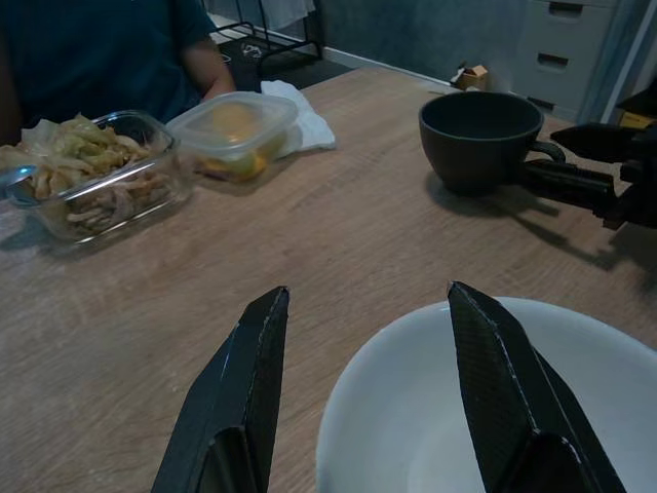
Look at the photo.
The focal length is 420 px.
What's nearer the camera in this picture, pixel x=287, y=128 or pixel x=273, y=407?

pixel x=273, y=407

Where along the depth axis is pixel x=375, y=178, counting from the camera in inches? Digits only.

16.2

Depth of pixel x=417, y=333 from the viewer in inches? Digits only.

8.4

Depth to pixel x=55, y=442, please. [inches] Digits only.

9.2

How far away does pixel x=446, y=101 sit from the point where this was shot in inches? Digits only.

14.8

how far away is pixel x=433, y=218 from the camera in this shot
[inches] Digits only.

14.0

